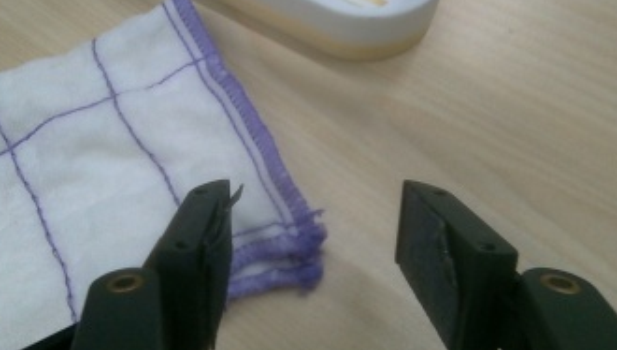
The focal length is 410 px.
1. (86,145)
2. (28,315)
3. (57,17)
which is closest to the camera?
(28,315)

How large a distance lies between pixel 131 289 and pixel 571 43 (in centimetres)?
20.2

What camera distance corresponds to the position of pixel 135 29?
17.5 cm

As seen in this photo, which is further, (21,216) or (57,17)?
(57,17)

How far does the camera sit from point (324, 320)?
133 millimetres

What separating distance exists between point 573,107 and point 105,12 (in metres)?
0.212

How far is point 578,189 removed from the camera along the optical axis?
6.13 inches

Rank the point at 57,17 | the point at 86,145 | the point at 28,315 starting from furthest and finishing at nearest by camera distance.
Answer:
the point at 57,17
the point at 86,145
the point at 28,315

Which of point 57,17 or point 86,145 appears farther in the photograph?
point 57,17

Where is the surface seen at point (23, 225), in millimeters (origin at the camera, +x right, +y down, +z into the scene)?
(-107, 19, 143)

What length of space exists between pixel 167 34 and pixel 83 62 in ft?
0.134

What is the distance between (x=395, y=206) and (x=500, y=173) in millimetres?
43

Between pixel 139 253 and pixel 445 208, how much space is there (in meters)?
0.105

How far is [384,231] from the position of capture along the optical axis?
0.482 feet

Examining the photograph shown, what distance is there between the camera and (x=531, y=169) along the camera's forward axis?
0.522ft

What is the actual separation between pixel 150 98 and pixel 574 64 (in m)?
0.180

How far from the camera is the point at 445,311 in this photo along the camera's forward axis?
3.17 inches

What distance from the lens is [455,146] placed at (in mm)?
162

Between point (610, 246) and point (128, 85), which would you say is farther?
point (128, 85)

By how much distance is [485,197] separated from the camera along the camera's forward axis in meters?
0.154

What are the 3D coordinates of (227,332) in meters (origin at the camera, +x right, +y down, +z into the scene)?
(-0.027, 0.052, 0.130)

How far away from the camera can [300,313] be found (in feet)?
0.439

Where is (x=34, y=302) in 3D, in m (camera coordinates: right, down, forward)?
(-0.094, 0.044, 0.131)
